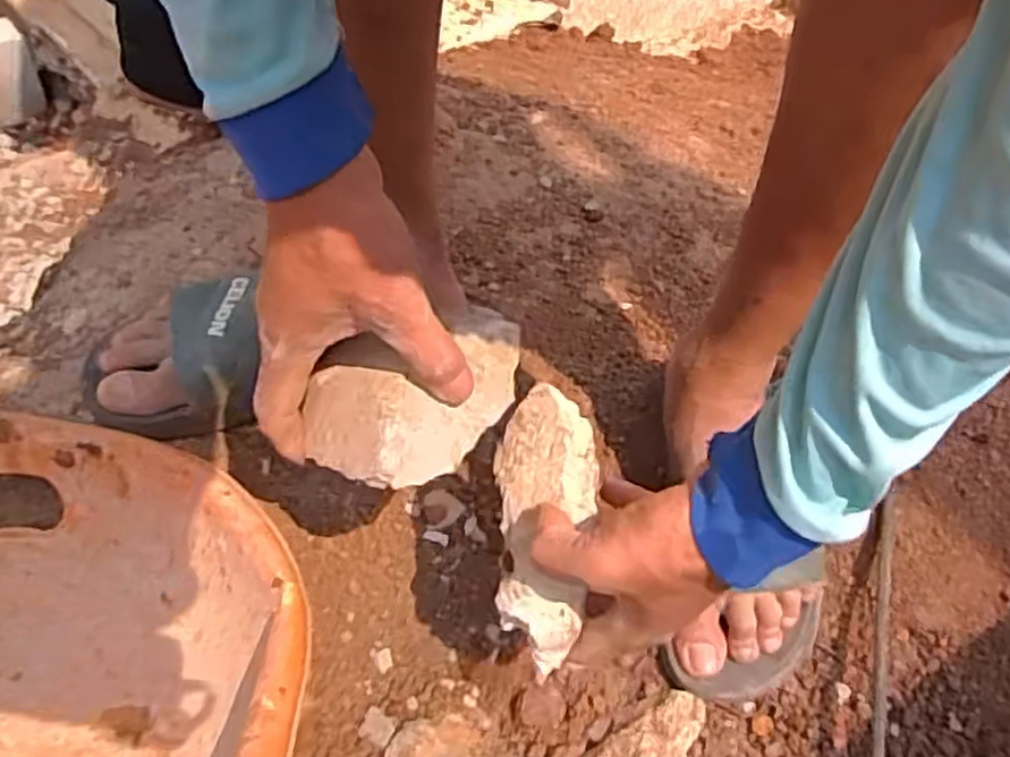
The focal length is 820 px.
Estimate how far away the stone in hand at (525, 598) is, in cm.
41.2
